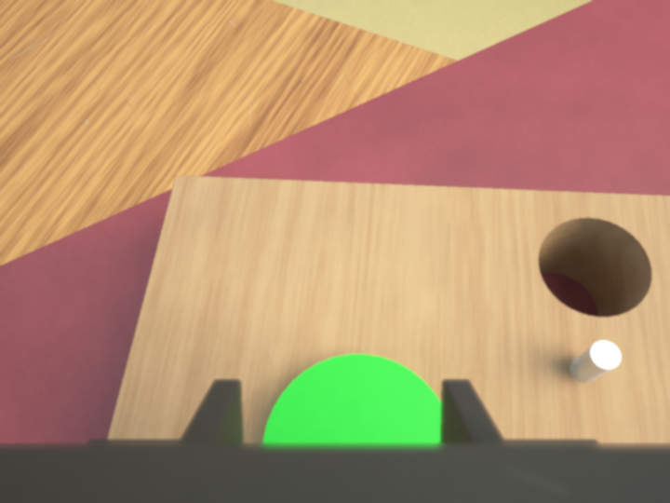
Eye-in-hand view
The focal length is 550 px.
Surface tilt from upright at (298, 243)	90 degrees
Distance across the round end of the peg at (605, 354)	0.7 cm
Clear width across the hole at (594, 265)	3.3 cm
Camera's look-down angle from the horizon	65 degrees
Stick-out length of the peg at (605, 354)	1.8 cm
